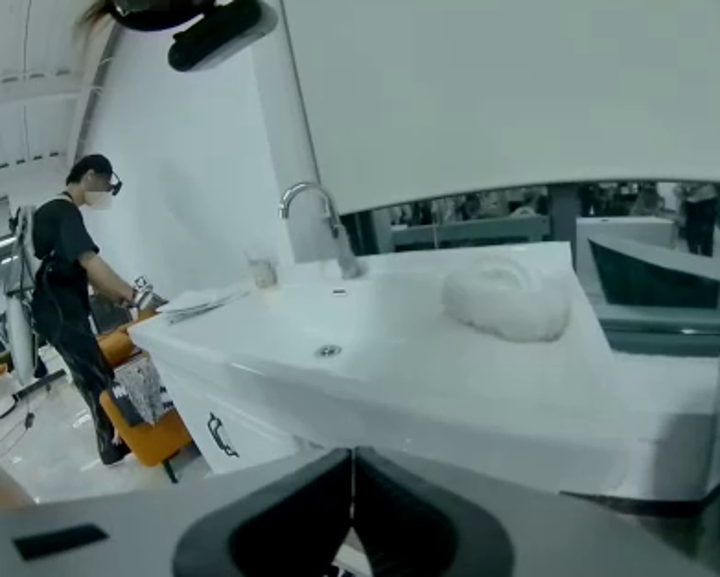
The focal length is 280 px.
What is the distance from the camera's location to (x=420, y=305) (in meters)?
0.474

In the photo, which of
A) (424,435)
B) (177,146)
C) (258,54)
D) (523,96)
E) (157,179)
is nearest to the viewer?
(424,435)

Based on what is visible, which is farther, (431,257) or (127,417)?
(127,417)

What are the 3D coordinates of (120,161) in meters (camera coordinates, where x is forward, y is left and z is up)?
(1.562, 1.762, 0.963)

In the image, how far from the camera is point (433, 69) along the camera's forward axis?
634 mm

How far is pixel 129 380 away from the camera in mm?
853

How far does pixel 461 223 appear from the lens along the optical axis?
4.287ft

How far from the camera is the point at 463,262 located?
57.4 centimetres

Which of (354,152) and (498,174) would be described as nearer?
(498,174)

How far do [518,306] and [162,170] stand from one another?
1671 millimetres

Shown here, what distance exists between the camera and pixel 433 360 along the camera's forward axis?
297 mm

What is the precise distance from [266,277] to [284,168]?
365mm

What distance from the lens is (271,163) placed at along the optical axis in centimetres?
81.5

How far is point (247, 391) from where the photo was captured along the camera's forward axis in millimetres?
313

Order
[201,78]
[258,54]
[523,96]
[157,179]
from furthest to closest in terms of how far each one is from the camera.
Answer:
[157,179]
[201,78]
[258,54]
[523,96]

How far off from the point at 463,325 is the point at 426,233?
113.4 cm

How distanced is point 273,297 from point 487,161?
705 mm

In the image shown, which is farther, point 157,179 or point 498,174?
point 157,179

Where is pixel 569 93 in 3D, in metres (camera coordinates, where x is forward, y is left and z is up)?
(0.486, -0.495, 0.467)

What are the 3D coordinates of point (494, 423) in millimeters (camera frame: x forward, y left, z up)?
(158, -88, -87)

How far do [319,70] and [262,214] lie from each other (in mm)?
536

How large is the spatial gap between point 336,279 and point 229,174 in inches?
24.36

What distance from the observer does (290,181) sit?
0.875 meters
